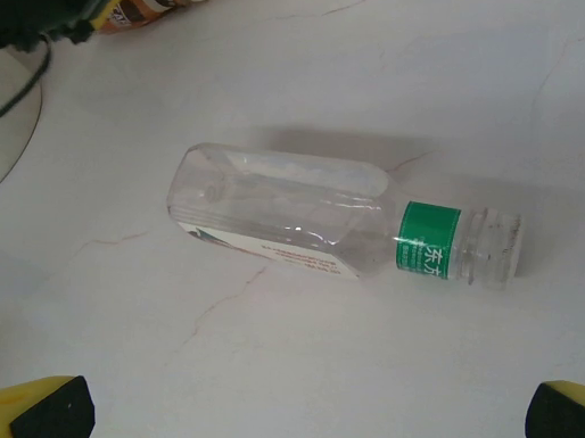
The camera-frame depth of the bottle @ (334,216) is 245mm.
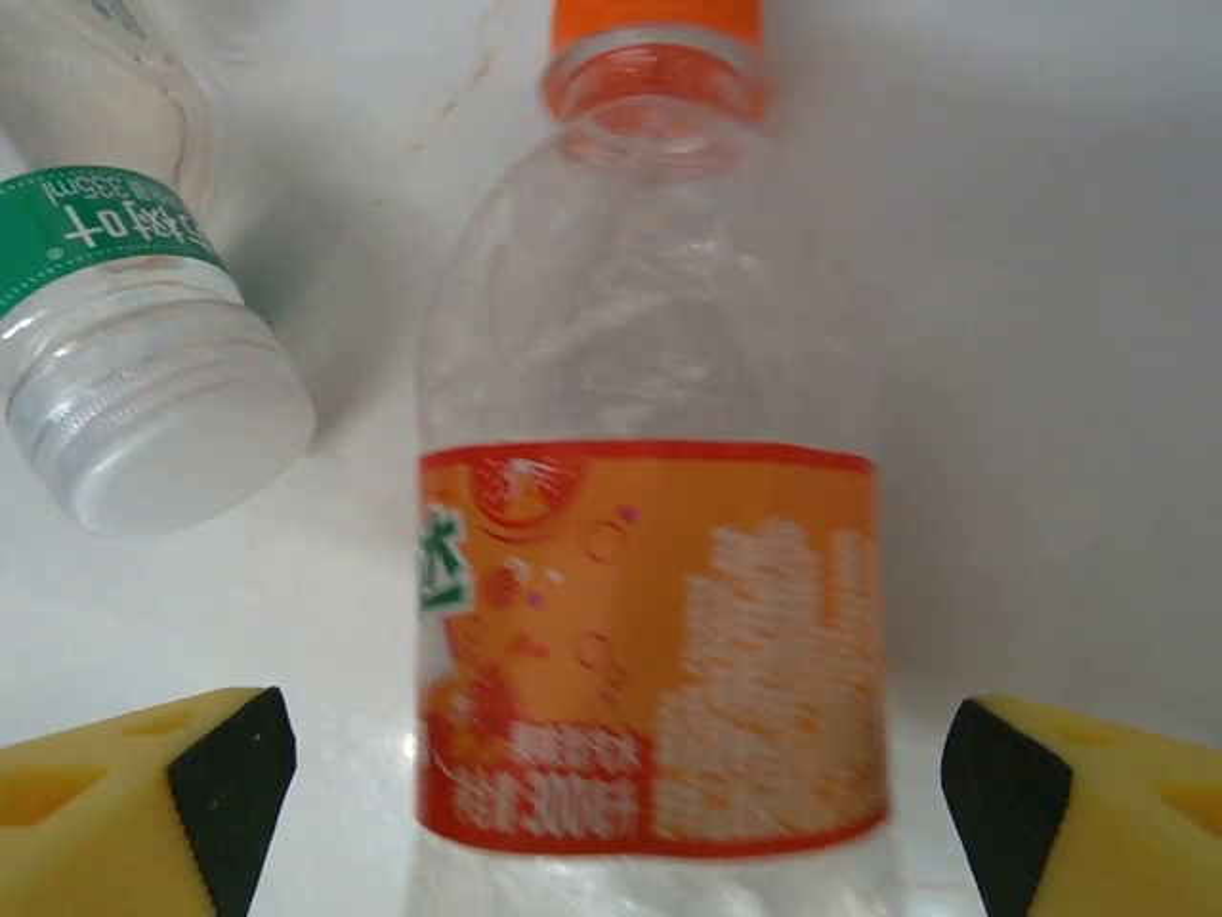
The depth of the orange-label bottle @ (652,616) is 74mm.
